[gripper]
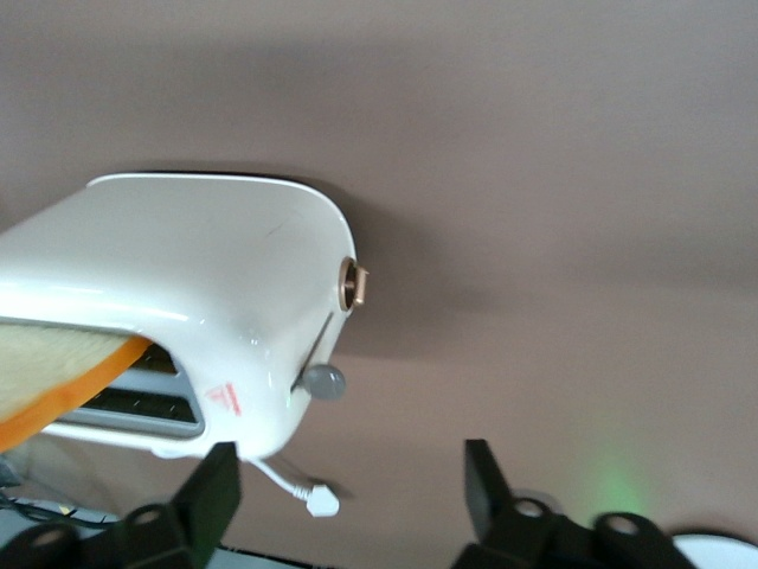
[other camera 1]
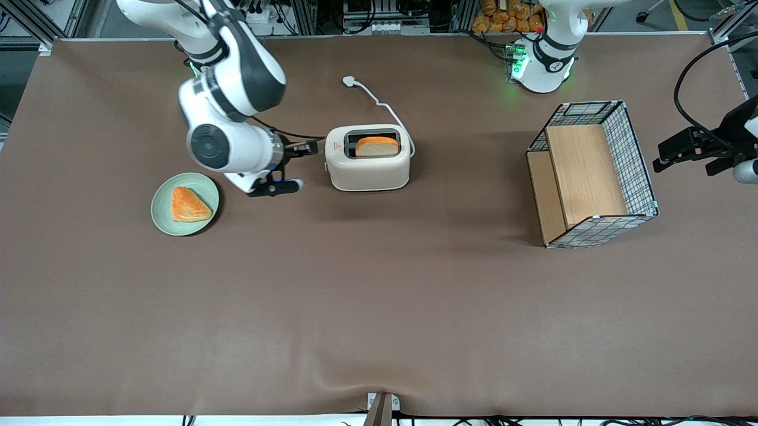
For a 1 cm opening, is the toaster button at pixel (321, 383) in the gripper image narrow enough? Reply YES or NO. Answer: NO.
